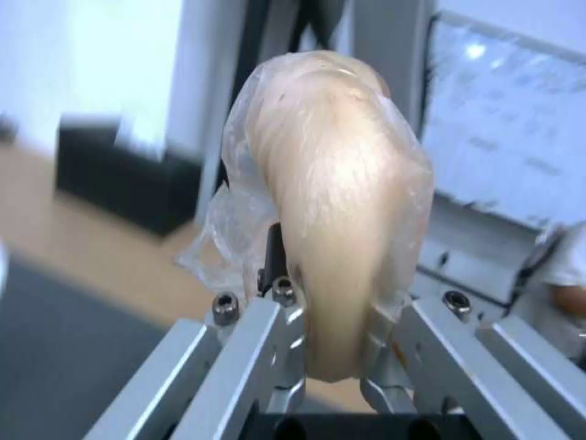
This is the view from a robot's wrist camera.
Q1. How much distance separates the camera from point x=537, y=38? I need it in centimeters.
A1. approx. 223.4 cm

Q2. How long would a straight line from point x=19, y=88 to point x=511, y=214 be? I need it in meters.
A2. approx. 3.046 m

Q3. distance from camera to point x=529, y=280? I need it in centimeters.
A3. approx. 162.1 cm

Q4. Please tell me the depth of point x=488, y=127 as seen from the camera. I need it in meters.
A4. approx. 2.403 m

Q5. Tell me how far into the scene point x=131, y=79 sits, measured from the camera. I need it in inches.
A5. approx. 23.9 in

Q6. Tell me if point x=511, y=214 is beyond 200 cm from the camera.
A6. yes

